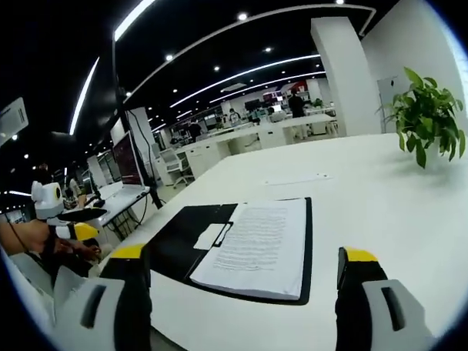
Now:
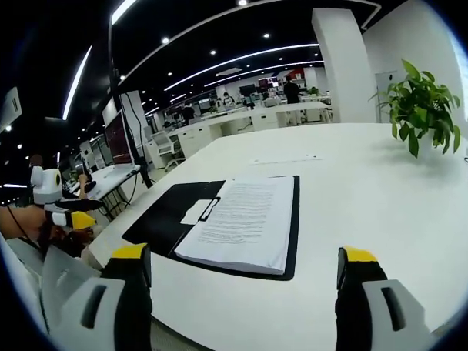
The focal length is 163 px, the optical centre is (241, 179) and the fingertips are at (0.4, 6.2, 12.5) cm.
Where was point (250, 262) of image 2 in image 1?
[266, 289]
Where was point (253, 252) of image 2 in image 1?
[269, 280]
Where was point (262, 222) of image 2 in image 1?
[277, 248]
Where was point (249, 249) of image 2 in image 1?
[265, 276]
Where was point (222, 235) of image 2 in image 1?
[237, 261]
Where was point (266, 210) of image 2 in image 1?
[280, 235]
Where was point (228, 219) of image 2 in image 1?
[243, 245]
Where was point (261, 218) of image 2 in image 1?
[275, 244]
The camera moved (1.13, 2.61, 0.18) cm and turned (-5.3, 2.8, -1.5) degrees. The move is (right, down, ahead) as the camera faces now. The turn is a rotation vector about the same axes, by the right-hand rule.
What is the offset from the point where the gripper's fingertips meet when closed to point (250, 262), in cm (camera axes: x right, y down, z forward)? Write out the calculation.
Same point in image 1: (266, 289)
Lens distortion: too large to triangulate
Depth by eye ≈ 23.4 cm
Right of the camera ≈ 1.4 cm
Down from the camera ≈ 13.2 cm
From the fingertips = (right, down, depth) − fingertips = (1.4, 13.2, 23.4) − (0.4, 6.2, 12.5) = (1.0, 7.0, 10.9) cm
Would closing now pinch that exact spot? no
